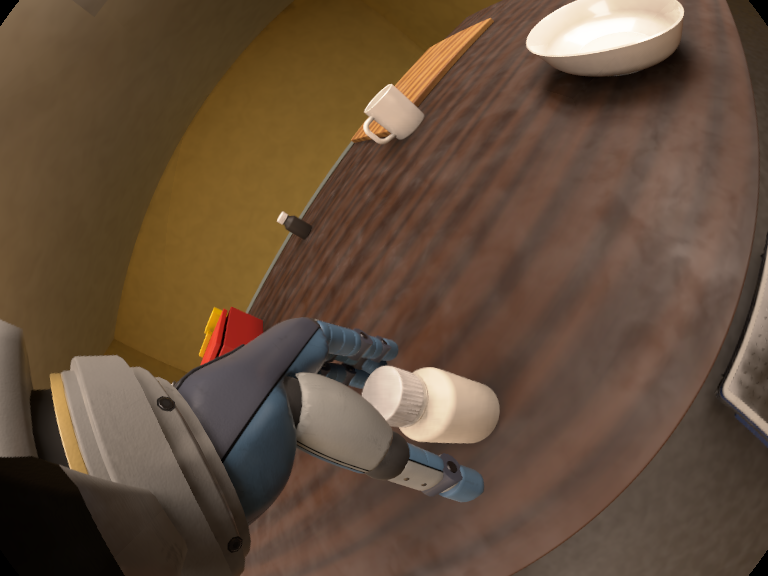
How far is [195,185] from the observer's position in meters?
4.534

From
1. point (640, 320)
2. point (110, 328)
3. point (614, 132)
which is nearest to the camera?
point (640, 320)

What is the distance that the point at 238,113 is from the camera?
14.025 ft

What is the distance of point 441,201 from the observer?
321 mm

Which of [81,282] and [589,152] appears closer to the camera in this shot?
[589,152]

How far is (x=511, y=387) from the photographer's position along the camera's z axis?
16.6 centimetres

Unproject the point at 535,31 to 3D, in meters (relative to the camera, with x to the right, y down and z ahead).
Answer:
(0.206, -0.348, 0.225)

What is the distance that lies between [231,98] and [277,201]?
8.103ft

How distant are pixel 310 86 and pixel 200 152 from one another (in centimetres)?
259.7

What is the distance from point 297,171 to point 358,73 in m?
2.561

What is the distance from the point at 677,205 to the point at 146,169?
562.3 centimetres

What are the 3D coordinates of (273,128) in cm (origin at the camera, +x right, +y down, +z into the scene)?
(-222.0, -320.5, 469.7)

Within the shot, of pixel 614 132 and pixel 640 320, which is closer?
pixel 640 320

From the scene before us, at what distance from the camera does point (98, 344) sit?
372.8 centimetres

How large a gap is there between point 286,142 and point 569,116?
5.892m

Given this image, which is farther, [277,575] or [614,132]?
[277,575]

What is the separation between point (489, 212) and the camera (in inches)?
9.91

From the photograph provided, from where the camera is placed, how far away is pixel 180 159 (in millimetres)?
4170

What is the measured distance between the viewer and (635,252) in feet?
0.423

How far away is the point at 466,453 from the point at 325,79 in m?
6.392

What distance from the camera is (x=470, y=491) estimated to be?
0.089 metres

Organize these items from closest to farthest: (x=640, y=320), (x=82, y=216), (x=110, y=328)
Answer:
(x=640, y=320), (x=82, y=216), (x=110, y=328)

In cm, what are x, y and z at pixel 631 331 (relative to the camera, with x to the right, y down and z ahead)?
(14.5, 2.5, 11.7)
